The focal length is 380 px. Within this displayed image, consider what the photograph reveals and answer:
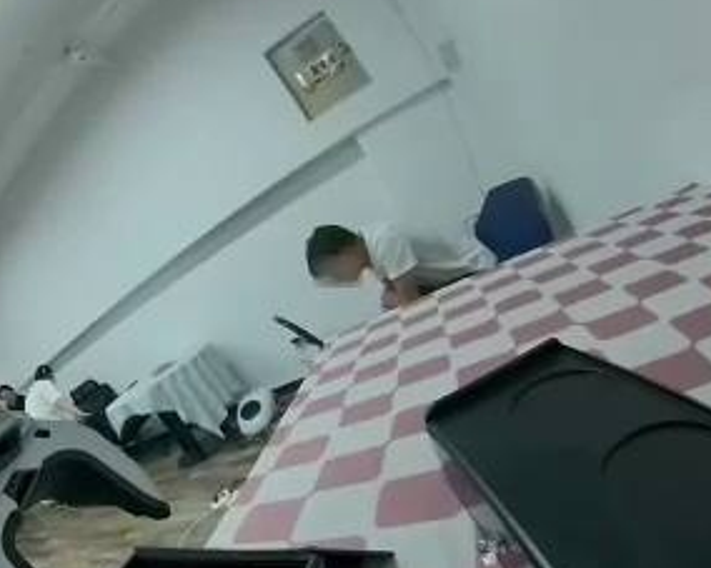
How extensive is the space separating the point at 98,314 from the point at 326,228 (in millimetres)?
2649

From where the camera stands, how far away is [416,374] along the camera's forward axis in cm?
58.5

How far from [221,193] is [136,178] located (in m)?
0.749

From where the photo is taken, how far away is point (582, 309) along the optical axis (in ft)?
1.794

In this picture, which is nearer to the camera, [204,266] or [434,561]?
[434,561]

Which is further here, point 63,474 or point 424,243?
point 424,243

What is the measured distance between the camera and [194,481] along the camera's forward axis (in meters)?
2.174

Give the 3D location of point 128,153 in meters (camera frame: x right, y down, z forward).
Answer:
(-1.677, -1.123, 2.680)

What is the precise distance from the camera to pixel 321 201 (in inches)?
107.31

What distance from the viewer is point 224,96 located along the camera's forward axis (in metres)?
2.542

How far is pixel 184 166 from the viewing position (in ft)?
8.773

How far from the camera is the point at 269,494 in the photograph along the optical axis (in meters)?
0.421

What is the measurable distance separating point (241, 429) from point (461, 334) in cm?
225.0

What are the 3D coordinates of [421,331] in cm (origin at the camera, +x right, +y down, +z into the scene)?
(12.9, 8.9, 75.7)

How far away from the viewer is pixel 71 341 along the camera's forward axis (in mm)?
3154

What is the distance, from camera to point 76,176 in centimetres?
275.0

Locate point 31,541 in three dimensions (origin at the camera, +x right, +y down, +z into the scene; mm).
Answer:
(-3001, 2332, 2124)

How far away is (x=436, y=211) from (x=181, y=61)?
6.675ft

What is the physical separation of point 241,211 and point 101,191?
4.128 feet

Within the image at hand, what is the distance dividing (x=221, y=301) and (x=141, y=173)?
3.967 ft

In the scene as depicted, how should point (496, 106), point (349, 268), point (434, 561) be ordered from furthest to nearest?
1. point (496, 106)
2. point (349, 268)
3. point (434, 561)

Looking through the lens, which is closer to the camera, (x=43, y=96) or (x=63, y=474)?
(x=63, y=474)

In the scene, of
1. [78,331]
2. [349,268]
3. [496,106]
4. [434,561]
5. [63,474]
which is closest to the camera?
[63,474]
